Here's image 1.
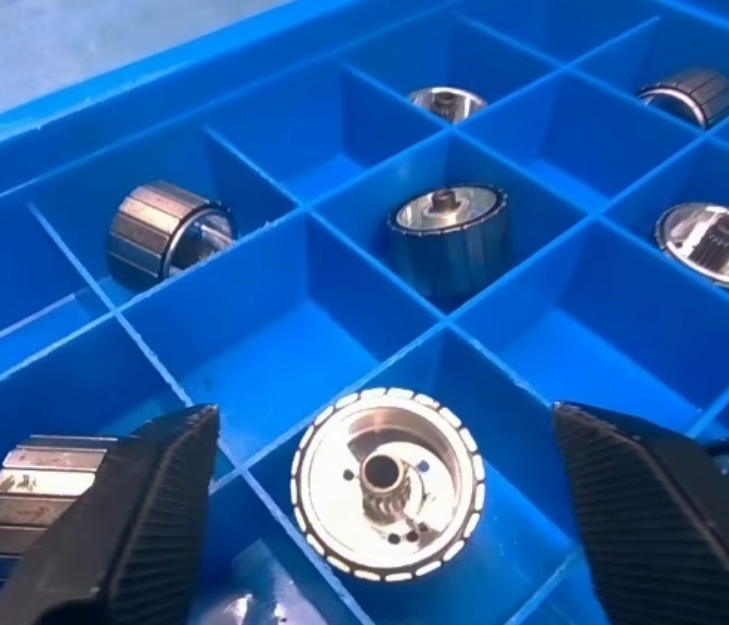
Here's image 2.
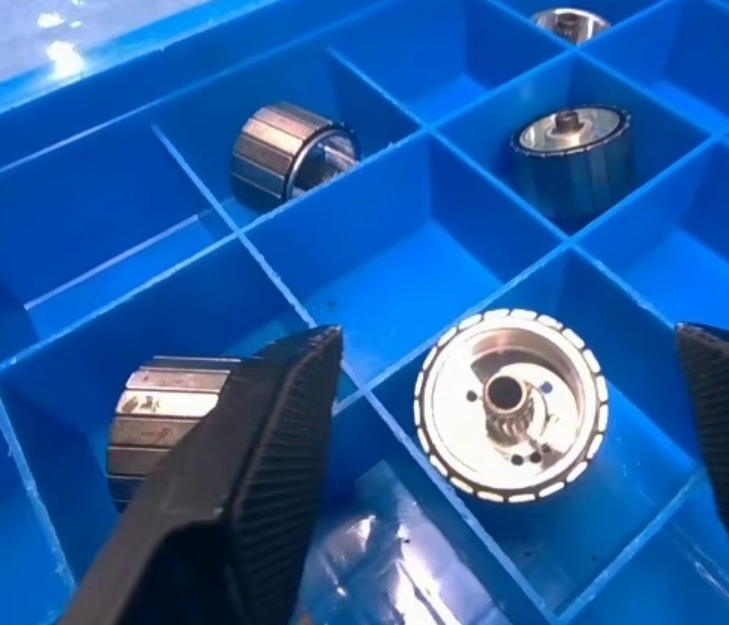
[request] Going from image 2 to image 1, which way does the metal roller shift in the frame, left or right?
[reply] left
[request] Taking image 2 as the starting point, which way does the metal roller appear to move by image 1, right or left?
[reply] left
